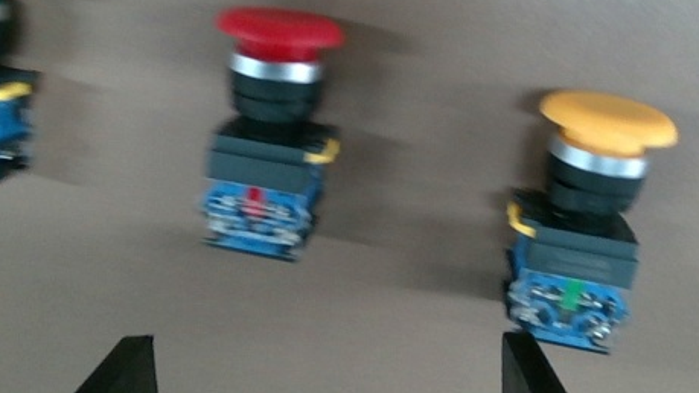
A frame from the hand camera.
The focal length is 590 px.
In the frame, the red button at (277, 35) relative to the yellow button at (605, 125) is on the left.
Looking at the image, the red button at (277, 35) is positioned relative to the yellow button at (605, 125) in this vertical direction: up.
